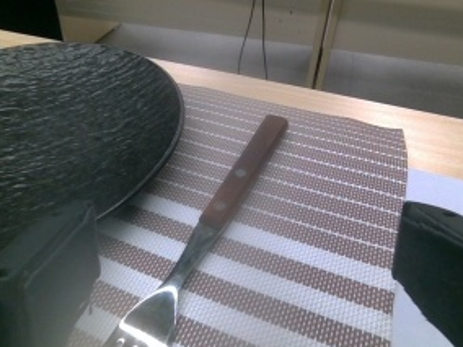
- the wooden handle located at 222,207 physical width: 0.015 meters
